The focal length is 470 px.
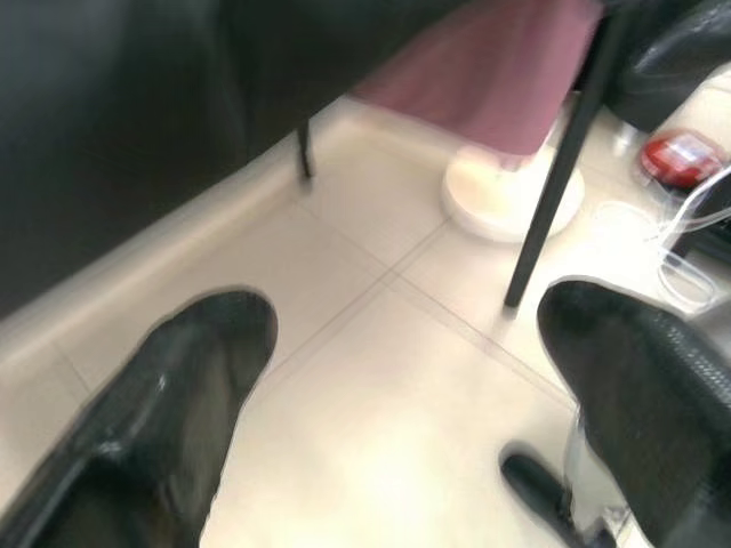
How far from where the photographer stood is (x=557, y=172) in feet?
1.96

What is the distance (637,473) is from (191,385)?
6.8 cm

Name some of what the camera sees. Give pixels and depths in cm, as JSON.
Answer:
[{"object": "dark slanted strut", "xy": [560, 171], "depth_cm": 59.5}]

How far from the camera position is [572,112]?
540 millimetres

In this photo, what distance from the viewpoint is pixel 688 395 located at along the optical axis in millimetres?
62

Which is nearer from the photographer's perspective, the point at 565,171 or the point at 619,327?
the point at 619,327

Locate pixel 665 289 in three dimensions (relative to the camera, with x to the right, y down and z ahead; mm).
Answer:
(560, 31, 876)

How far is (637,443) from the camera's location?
0.231 feet

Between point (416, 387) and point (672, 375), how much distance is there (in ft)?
2.51

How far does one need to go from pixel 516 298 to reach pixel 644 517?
0.81 meters

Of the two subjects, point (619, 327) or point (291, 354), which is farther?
point (291, 354)

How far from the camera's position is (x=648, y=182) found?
1.08m

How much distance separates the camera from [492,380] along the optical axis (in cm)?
80.5

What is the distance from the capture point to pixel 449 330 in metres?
0.86

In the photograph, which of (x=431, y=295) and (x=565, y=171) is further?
(x=431, y=295)

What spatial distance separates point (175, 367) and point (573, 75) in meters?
0.52

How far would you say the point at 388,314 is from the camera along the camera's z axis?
2.930 feet

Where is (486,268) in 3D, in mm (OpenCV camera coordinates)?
(238, -8, 944)
